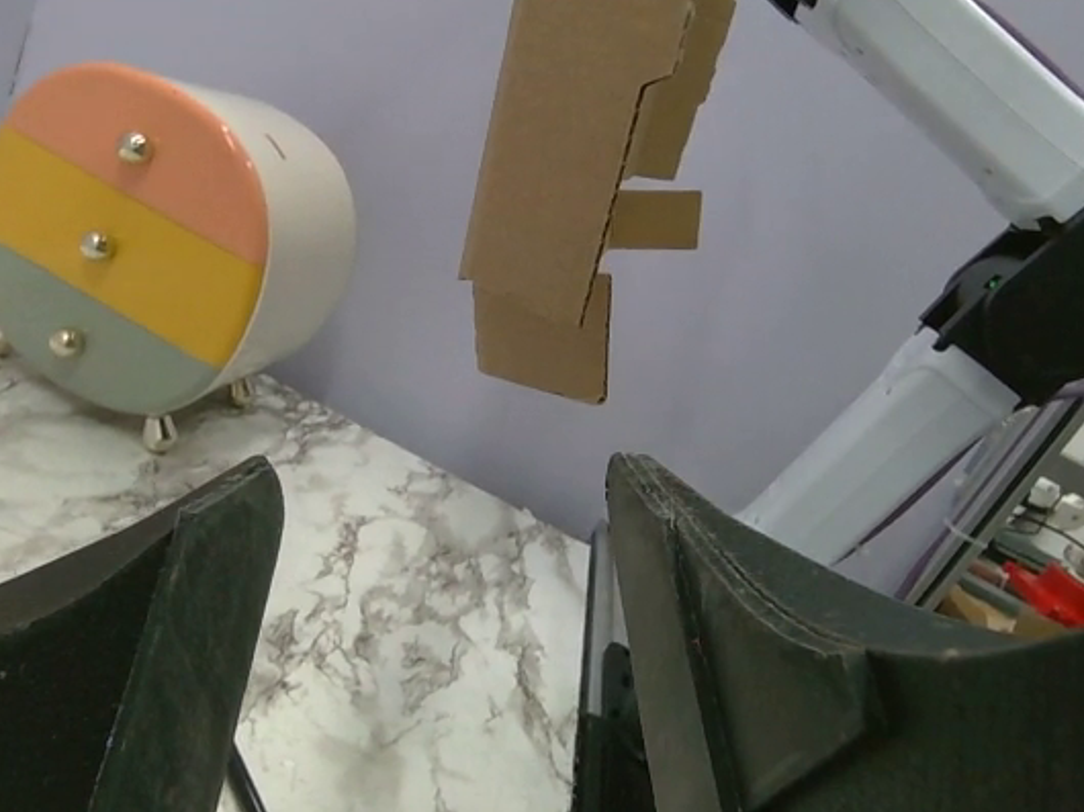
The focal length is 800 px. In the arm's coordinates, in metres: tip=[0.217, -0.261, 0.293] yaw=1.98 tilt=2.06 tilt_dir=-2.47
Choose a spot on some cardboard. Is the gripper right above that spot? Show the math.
Cardboard: pixel (622, 13)
Going straight down, the gripper lands at: (443, 472)
Error right in the picture: about -0.009 m (measured parallel to the ground, though from here the point appears right of the landing spot)
Error up in the picture: about -0.007 m (measured parallel to the ground, though from here the point appears above the landing spot)
Picture right, in the arm's axes = (cos(yaw), sin(yaw)) = (cos(1.98), sin(1.98)) = (-0.398, 0.917)
Picture up, in the arm's axes = (-sin(yaw), cos(yaw)) = (-0.917, -0.398)
Move = error right * picture right + error up * picture up = -0.009 * (-0.398, 0.917) + (-0.007) * (-0.917, -0.398) = (0.010, -0.005) m
New position = tip + move = (0.217, -0.261) + (0.010, -0.005) = (0.227, -0.266) m
Distance to move = sqrt(0.010^2 + (-0.005)^2) = 0.011 m
Lined up (within 0.02 m)? 0.011 < 0.02, so yes
